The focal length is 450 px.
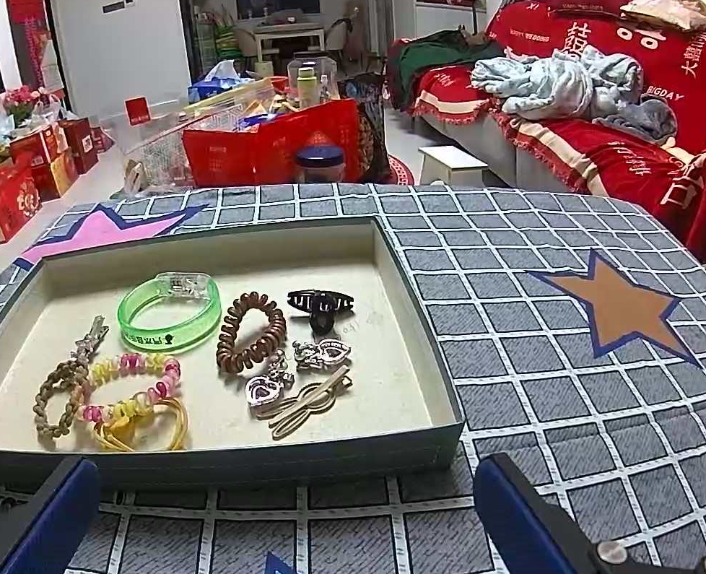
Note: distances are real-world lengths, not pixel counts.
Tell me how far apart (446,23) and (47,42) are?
3853mm

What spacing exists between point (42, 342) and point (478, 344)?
0.311m

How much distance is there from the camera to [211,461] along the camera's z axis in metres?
0.171

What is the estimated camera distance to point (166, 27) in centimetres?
380.1

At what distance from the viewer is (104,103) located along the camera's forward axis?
12.984 ft

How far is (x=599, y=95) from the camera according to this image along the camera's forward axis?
4.212ft

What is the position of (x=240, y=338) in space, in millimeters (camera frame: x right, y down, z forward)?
(-71, 32, 276)

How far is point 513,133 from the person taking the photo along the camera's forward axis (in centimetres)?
145.6

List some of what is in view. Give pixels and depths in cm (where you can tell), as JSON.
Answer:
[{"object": "shallow grey tray", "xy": [196, 465], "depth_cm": 17.1}, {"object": "brown braided bracelet", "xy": [55, 396]}, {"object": "grey checked cloth", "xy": [622, 418], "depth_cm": 22.4}, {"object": "brown coil hair tie", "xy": [250, 335]}, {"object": "red sofa", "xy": [694, 129]}, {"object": "green bangle", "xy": [171, 313]}]

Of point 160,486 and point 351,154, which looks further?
point 351,154

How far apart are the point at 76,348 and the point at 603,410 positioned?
349 mm

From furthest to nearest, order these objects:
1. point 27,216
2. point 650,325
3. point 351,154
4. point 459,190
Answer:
point 27,216 → point 351,154 → point 459,190 → point 650,325

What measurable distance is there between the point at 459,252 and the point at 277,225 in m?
0.155

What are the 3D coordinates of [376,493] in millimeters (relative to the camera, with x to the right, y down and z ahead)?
(13, 95, 190)

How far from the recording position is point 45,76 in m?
2.654

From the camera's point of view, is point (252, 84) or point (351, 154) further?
point (252, 84)

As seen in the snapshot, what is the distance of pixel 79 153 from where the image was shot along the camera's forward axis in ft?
7.847

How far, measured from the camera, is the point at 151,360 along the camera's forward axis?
0.245 m
